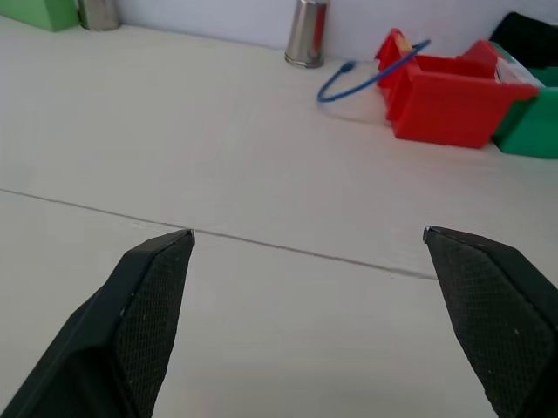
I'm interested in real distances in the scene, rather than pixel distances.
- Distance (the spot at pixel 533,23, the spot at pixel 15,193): 25 inches
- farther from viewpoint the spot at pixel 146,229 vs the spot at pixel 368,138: The spot at pixel 368,138
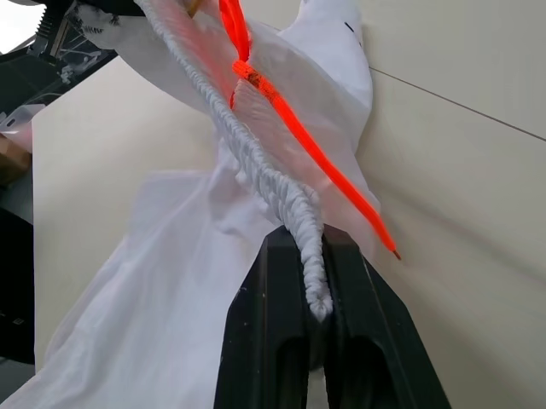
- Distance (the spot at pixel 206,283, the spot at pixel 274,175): 6 inches
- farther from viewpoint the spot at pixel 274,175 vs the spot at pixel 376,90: The spot at pixel 376,90
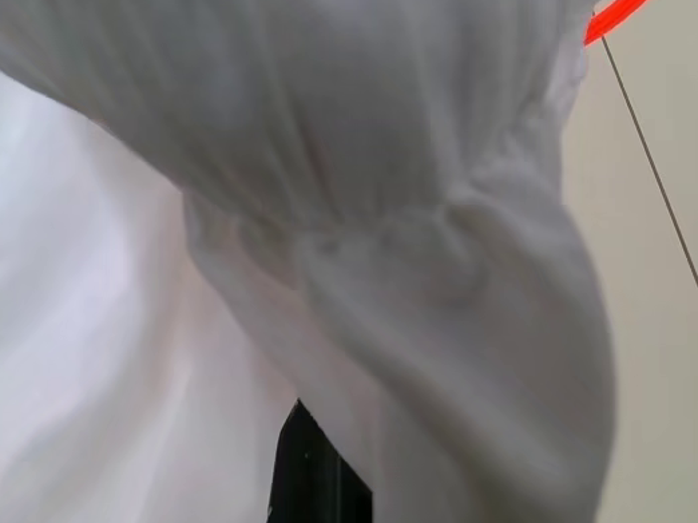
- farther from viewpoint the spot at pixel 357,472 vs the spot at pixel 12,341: The spot at pixel 12,341
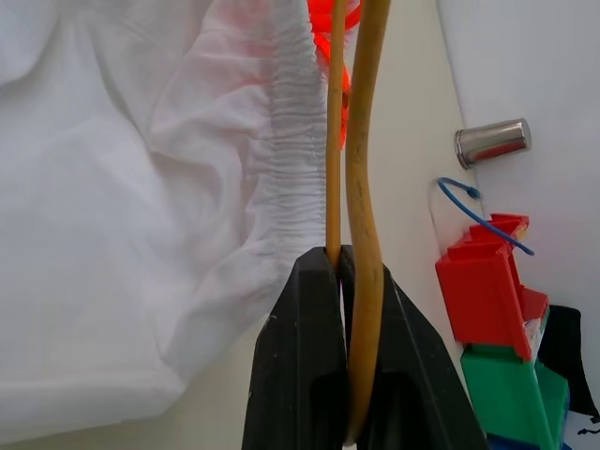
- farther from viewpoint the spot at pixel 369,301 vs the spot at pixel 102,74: The spot at pixel 102,74
